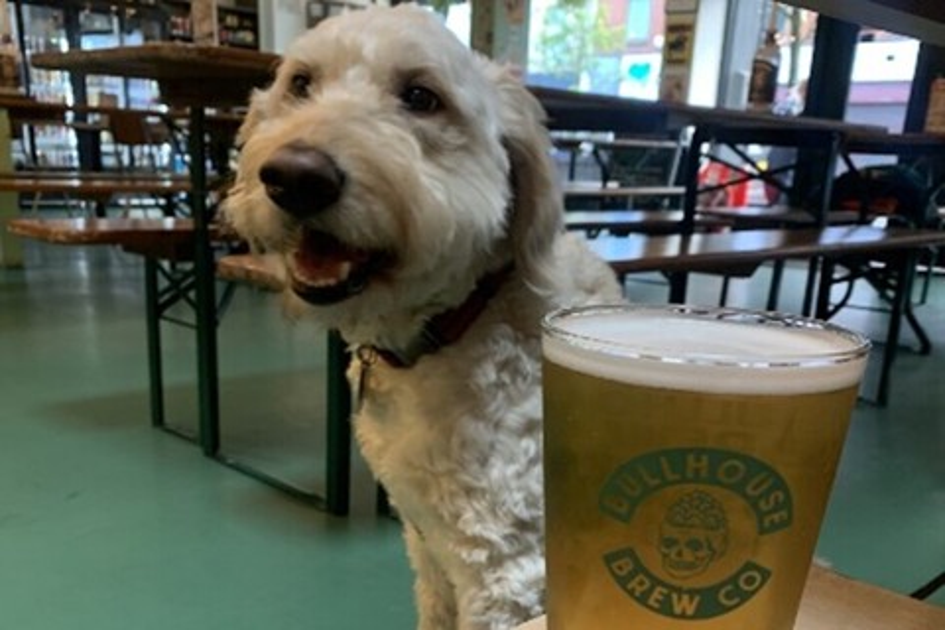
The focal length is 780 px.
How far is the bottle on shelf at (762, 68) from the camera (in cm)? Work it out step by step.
Endpoints: (769, 29), (760, 108)
Physical size ≈ 32.3 cm
Size in pixels = √((769 - 760)² + (108 - 29)²) = 80 px
Depth = focal length × physical size / size in pixels = 780 × 32.3 / 80 = 314.9 cm
